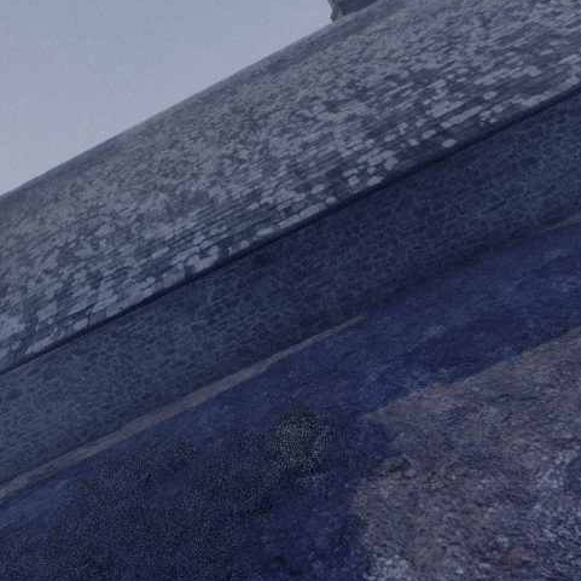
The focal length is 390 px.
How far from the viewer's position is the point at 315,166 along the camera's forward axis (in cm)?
1051

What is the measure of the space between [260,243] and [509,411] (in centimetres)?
641

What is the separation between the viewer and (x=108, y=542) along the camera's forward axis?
18.3ft

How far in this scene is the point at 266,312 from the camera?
10.3 m

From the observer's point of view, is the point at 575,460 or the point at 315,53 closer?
the point at 575,460

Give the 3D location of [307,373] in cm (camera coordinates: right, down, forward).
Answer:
(33, 173, 847)

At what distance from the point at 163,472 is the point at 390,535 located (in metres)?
4.71

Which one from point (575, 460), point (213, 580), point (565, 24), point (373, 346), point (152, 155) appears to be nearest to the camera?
point (575, 460)

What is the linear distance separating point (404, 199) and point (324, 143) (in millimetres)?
2948

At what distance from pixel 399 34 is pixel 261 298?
1066 cm

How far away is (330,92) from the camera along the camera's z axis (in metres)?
12.3

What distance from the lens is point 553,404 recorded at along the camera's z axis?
4.74m

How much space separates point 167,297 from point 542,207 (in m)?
9.87

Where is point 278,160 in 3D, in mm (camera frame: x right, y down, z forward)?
(-381, -3904, 11133)

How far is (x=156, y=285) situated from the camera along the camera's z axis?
32.8 feet

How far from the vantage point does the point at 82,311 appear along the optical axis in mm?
10382

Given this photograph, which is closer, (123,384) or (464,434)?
(464,434)

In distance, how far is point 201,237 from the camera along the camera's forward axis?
1045 cm

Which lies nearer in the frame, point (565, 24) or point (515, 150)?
point (515, 150)

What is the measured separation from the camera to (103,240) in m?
11.7

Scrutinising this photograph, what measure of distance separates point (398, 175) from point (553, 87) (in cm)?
432

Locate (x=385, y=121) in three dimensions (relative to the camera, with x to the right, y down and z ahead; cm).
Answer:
(264, -477, 1058)

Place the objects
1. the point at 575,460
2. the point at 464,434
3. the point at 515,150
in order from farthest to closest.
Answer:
the point at 515,150, the point at 464,434, the point at 575,460
